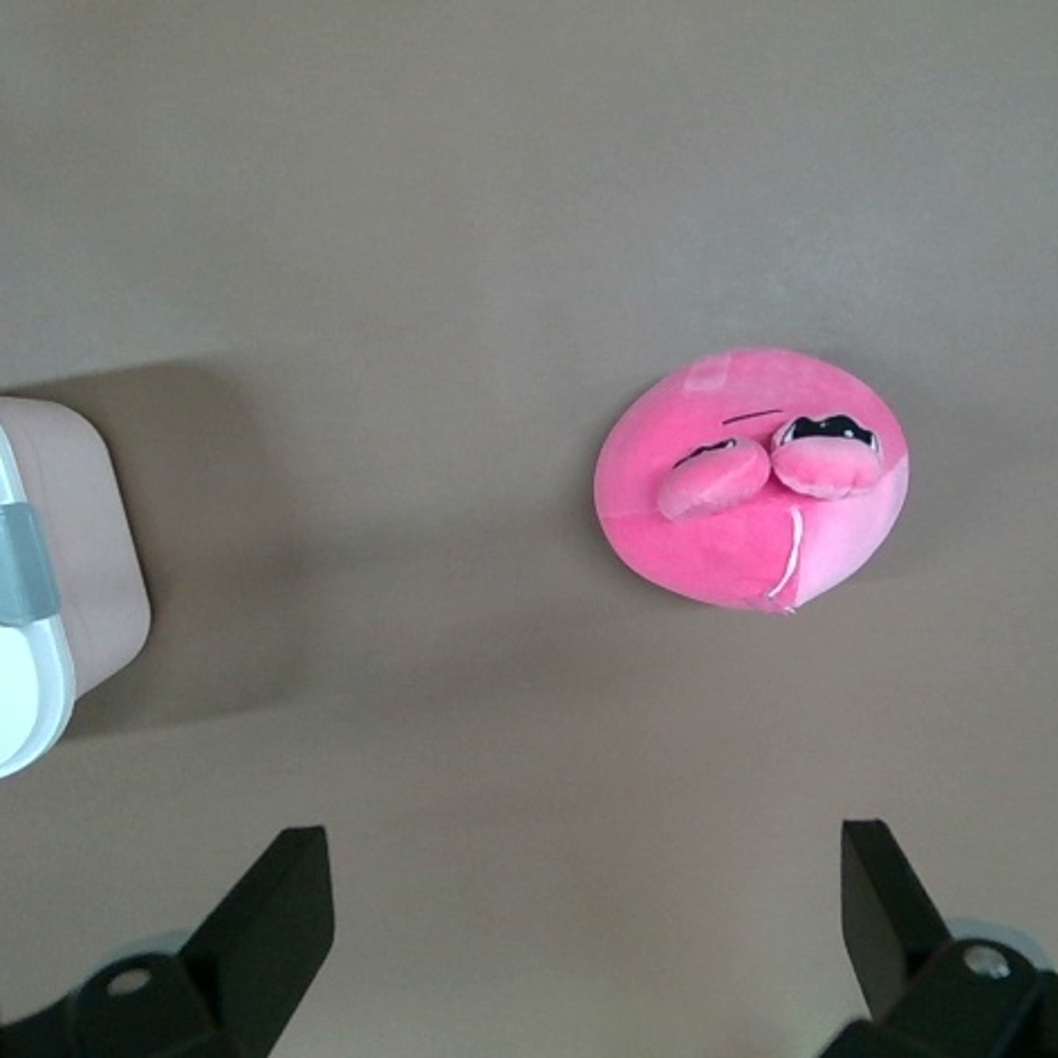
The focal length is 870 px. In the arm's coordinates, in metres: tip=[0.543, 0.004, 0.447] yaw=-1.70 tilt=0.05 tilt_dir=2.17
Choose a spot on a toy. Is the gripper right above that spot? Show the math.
Toy: pixel (752, 480)
Going straight down, the gripper lands at: (640, 536)
Offset right in the picture ≈ 0.057 m
Offset up in the picture ≈ 0.040 m
Picture right, in the arm's axes = (cos(yaw), sin(yaw)) = (cos(-1.70), sin(-1.70)) = (-0.129, -0.992)
Picture up, in the arm's axes = (-sin(yaw), cos(yaw)) = (0.992, -0.129)
Move = offset right × picture right + offset up × picture up = 0.057 × (-0.129, -0.992) + 0.040 × (0.992, -0.129) = (0.032, -0.062) m
Goal = tip + move = (0.543, 0.004) + (0.032, -0.062) = (0.575, -0.058) m
Distance to move = √(0.032² + (-0.062)²) = 0.070 m
Lined up (within 0.02 m)? 0.070 ≥ 0.02, so no
